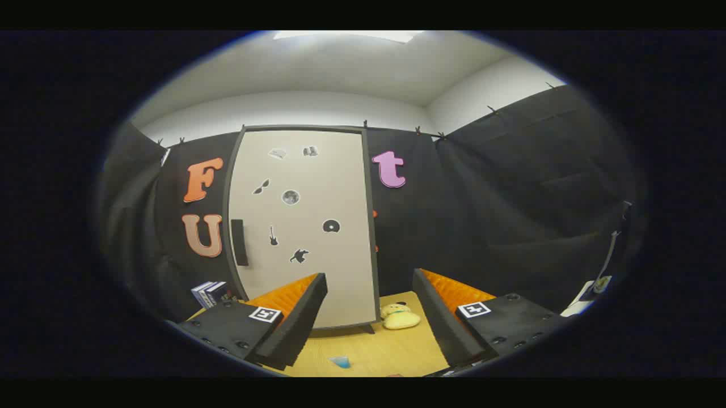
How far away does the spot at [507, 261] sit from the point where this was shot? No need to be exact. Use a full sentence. The distance from the camera to the spot at [507, 261] is 32 in.
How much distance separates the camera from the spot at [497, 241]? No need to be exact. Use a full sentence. Along the camera's viewing axis, the spot at [497, 241] is 35 in out.
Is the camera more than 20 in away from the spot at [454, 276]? yes
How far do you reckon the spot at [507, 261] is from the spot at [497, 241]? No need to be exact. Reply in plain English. Straight-line distance, the spot at [507, 261] to the spot at [497, 241]: 6 in.
